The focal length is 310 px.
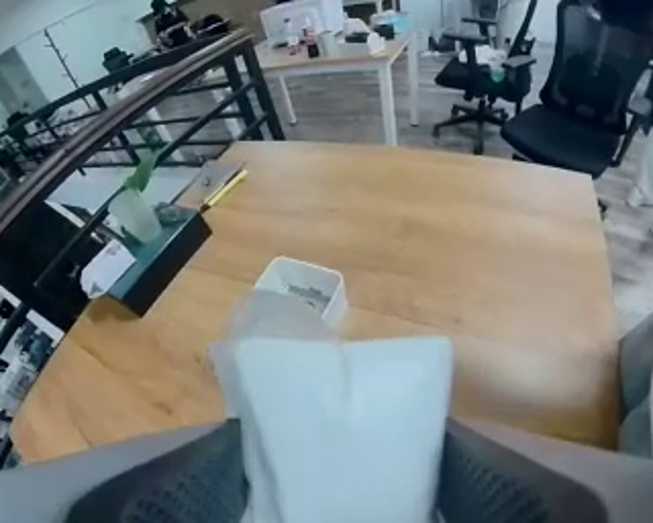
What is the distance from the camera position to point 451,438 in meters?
0.081

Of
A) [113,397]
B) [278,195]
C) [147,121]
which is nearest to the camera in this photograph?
[113,397]

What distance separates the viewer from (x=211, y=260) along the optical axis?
62.9cm

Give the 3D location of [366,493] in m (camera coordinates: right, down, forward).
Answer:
(0.011, 0.069, 0.078)

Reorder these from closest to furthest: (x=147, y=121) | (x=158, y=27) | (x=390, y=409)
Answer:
1. (x=390, y=409)
2. (x=147, y=121)
3. (x=158, y=27)

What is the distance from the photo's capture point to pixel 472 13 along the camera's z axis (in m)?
3.203

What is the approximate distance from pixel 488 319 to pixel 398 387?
1.333 feet

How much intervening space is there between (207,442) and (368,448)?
4.5 centimetres

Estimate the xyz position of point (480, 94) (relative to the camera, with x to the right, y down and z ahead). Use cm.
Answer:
(96.3, -107.5, 170.9)

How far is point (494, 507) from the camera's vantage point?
5.6cm

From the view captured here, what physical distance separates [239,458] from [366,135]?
96.98 inches

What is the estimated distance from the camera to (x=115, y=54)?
4.312 meters

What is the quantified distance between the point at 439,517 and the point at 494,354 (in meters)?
0.368

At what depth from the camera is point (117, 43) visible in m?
4.297

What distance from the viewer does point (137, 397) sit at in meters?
0.459

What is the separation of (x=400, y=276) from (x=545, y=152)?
3.911ft

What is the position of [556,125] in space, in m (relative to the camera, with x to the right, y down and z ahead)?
(1.154, -0.709, 1.273)

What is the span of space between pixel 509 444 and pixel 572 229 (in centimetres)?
60.7

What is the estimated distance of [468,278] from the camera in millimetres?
474

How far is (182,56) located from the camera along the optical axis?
1.383 metres

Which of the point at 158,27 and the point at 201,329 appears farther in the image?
the point at 158,27

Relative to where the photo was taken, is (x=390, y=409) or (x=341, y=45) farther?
(x=341, y=45)

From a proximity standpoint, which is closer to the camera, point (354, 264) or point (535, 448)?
point (535, 448)
